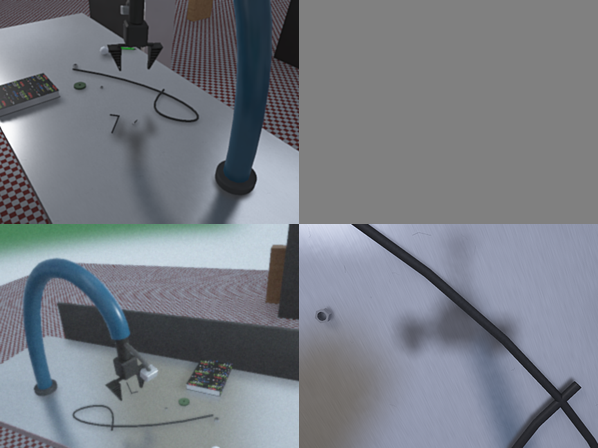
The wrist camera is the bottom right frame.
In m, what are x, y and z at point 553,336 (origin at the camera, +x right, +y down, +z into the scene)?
(0.079, 0.001, 0.223)

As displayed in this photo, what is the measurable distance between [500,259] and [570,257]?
4.8cm

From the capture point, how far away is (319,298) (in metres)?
0.22

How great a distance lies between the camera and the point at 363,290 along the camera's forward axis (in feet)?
0.71

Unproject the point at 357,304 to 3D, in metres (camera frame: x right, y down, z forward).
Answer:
(-0.067, -0.024, 0.220)

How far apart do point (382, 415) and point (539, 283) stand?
0.16 meters

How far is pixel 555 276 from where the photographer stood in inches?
8.25

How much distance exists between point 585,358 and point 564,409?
42 millimetres

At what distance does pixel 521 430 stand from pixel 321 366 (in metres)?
0.17

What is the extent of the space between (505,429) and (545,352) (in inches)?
2.91

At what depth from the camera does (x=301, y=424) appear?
25.2 cm

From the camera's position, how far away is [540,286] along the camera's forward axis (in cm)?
21.2

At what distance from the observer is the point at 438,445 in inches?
10.00

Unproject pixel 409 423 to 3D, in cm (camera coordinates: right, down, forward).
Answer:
(-3.2, 7.3, 24.9)

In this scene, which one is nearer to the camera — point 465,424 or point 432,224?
point 432,224

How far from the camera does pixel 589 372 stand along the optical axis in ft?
0.76

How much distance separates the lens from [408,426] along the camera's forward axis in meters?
0.25

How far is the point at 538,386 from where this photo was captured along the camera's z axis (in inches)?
9.25

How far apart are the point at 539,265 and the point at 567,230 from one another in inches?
1.15
